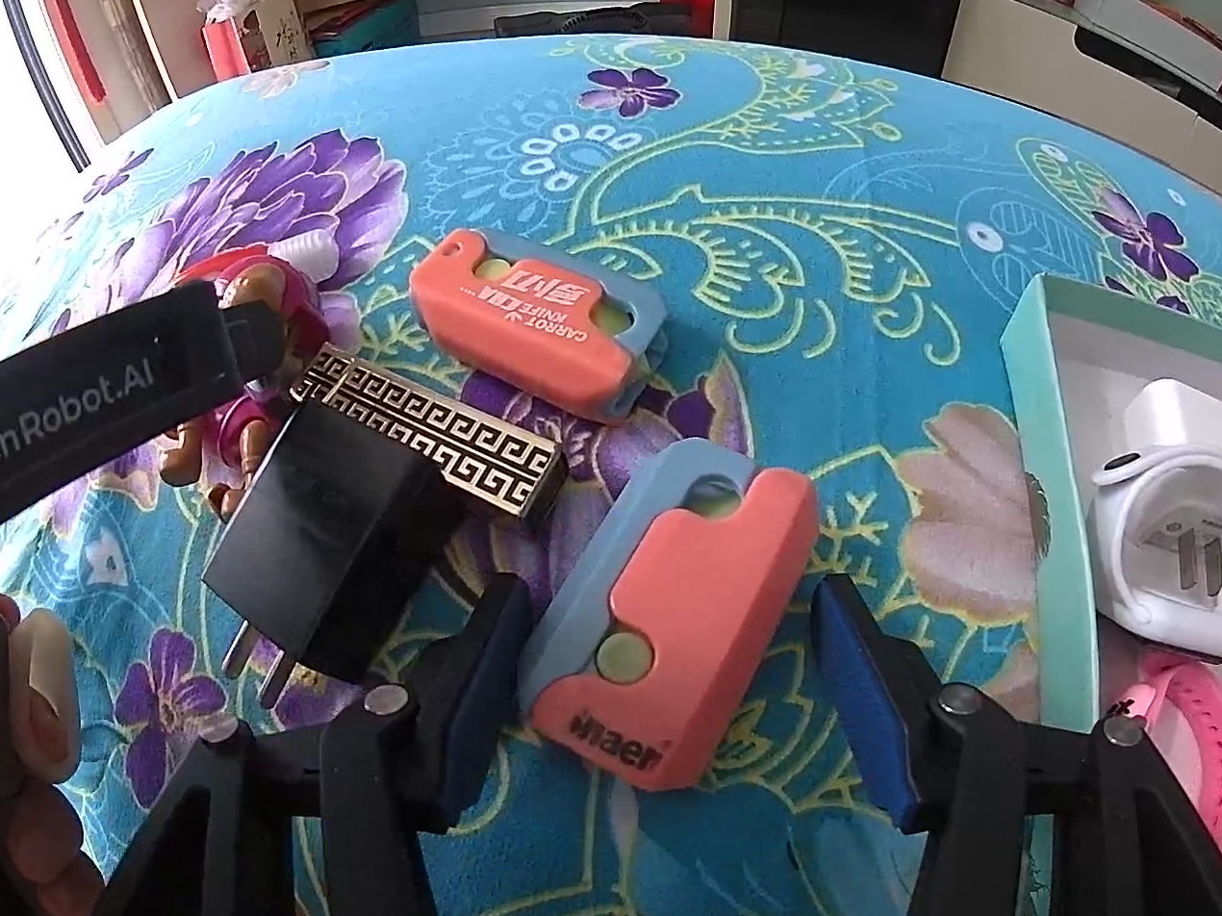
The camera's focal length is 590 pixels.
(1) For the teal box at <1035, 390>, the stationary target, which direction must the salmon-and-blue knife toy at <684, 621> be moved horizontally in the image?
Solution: right
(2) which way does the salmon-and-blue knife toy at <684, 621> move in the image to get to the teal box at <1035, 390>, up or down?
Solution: up
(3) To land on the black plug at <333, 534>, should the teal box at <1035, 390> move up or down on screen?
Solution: down
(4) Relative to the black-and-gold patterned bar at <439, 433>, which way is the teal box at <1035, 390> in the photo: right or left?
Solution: right
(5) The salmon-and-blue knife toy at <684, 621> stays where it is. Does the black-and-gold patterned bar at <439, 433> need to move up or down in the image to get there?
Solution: down
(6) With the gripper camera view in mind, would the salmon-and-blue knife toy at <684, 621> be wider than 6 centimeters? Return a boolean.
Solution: false
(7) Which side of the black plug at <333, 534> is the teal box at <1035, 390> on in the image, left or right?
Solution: right
